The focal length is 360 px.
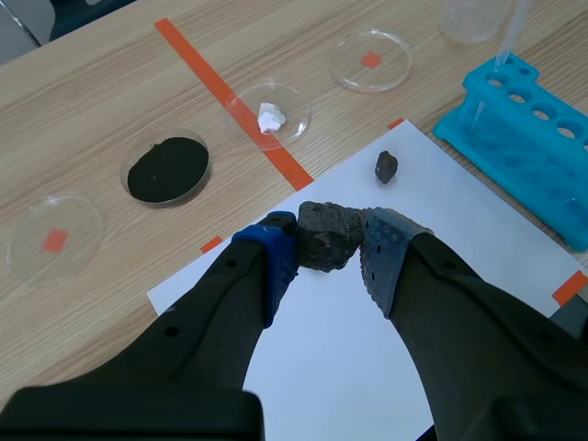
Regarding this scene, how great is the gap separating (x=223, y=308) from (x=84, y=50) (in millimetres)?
504

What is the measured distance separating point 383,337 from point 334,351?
1.50 inches

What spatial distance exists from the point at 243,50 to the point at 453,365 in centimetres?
42.7

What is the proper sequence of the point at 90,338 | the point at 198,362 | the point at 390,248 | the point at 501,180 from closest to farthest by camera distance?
the point at 198,362
the point at 390,248
the point at 90,338
the point at 501,180

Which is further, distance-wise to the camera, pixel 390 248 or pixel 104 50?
pixel 104 50

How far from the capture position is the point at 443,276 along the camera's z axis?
0.315ft

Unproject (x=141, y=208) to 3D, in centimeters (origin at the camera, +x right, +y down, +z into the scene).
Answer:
(-14.6, -1.8, 34.0)

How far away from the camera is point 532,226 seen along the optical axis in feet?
0.980

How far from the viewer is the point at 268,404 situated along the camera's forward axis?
0.842 ft

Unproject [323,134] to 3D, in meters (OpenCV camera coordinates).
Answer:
(0.027, -0.093, 0.361)

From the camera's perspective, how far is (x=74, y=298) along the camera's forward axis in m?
0.305

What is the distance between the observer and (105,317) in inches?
11.64

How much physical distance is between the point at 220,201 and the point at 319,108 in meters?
0.142

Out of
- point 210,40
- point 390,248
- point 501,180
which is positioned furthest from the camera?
point 210,40

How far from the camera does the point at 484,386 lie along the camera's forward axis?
81mm

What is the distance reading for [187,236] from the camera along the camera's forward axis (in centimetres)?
32.2

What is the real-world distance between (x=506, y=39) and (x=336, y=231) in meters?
0.230

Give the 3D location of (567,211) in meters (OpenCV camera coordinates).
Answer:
(0.217, -0.013, 0.287)

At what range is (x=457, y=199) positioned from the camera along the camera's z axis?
0.316m

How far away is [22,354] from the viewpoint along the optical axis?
0.944 ft

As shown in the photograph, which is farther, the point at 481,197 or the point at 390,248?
the point at 481,197

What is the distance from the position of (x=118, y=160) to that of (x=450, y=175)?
32.5 cm

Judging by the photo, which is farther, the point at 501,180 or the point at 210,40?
the point at 210,40
